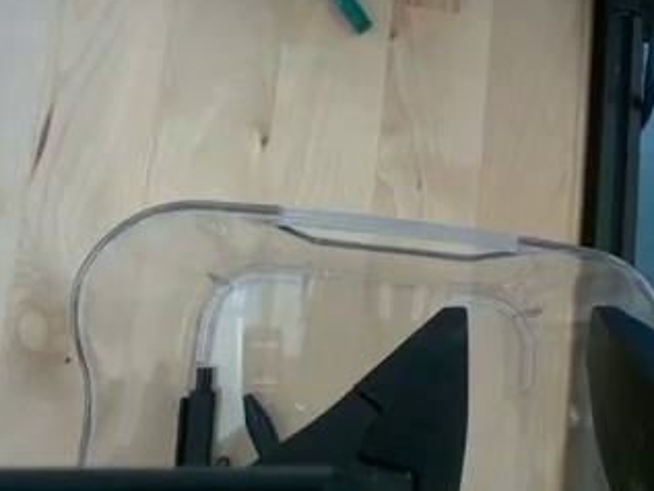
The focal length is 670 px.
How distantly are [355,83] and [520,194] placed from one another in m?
0.091

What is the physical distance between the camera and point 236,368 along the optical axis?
0.294m

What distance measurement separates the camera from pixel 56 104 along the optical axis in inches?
12.05

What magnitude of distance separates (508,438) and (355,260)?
10.5 cm

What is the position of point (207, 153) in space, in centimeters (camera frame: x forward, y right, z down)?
(30.3, -4.9, -4.0)

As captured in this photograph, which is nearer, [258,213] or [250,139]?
[258,213]

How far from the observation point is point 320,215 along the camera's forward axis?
198mm

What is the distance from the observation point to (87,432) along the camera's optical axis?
0.292 m

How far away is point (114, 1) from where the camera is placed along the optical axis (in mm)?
310

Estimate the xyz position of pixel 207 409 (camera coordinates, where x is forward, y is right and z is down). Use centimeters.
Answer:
(28.3, -4.6, 6.6)

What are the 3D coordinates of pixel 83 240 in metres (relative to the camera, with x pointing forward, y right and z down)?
(0.300, -0.097, -0.002)

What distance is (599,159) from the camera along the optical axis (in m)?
0.300

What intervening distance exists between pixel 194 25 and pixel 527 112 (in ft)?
0.506

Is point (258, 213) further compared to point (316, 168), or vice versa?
point (316, 168)

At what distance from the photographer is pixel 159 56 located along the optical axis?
307mm

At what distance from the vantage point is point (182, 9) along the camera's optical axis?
310 mm

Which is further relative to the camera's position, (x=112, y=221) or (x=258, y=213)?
(x=112, y=221)

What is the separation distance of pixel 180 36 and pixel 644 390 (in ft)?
0.911

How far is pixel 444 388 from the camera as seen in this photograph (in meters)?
0.077

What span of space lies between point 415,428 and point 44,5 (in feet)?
0.984

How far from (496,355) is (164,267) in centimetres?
14.8
